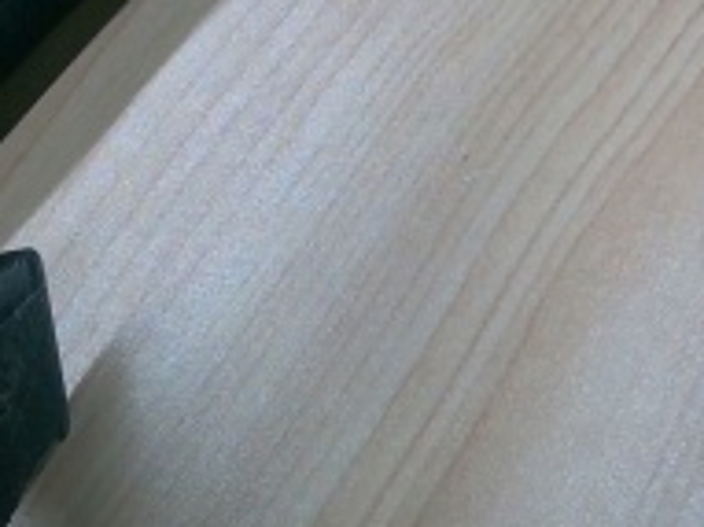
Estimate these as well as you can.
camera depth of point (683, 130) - 0.111 m
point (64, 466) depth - 0.095 m
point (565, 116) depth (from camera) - 0.113 m
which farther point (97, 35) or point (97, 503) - point (97, 35)
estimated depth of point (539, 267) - 0.103 m
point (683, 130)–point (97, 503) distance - 0.091 m
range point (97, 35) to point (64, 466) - 0.063 m
